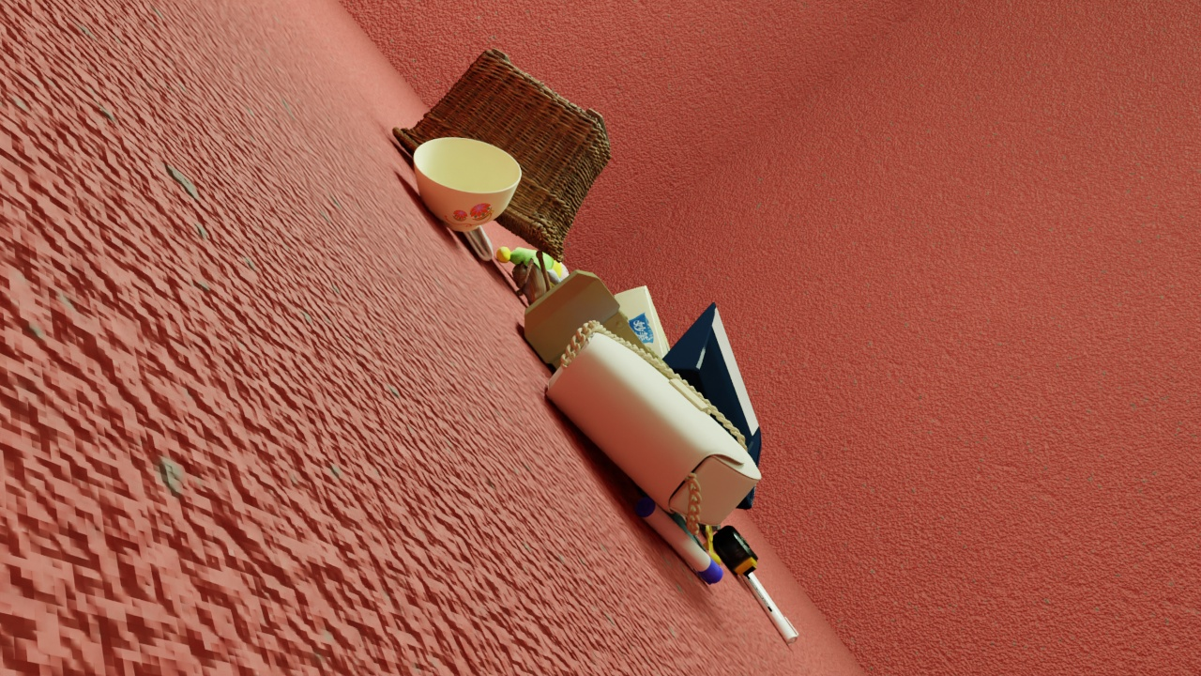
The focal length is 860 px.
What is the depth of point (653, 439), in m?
0.77
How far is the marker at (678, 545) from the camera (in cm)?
80.8
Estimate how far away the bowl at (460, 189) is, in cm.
96.8
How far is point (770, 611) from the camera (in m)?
1.18
